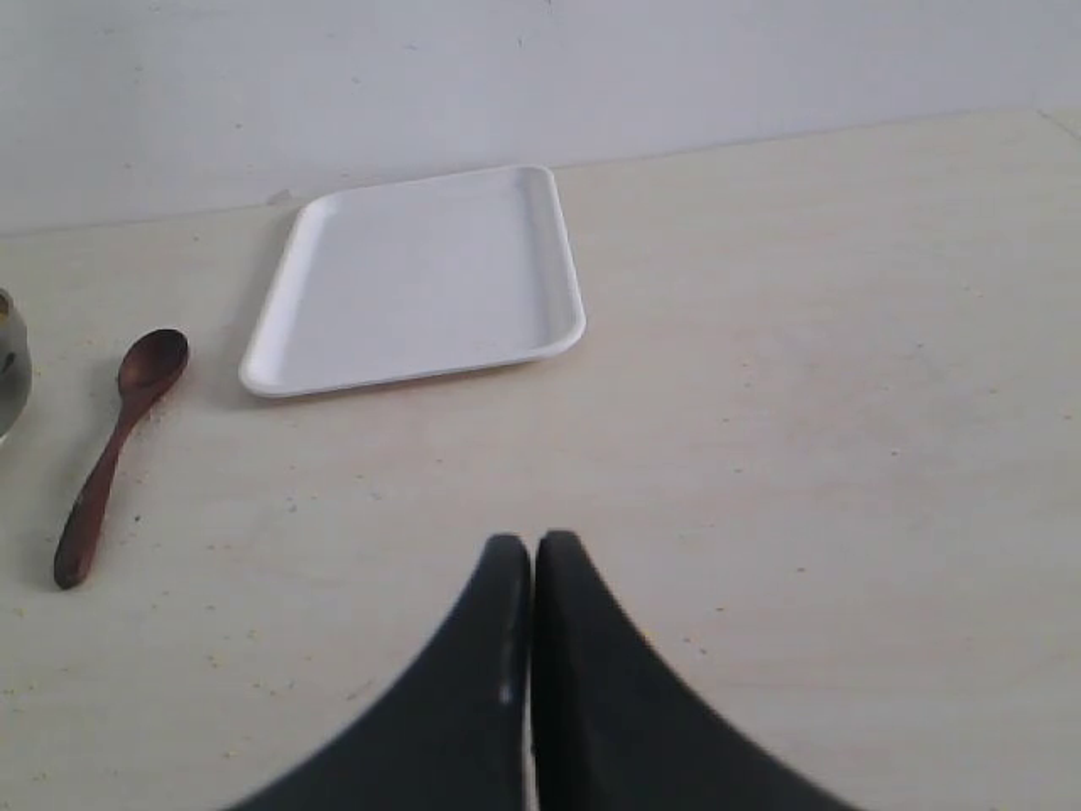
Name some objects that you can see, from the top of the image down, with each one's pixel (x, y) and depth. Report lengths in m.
1. white plastic tray: [472, 271]; 0.541 m
2. brown wooden spoon: [154, 362]; 0.490 m

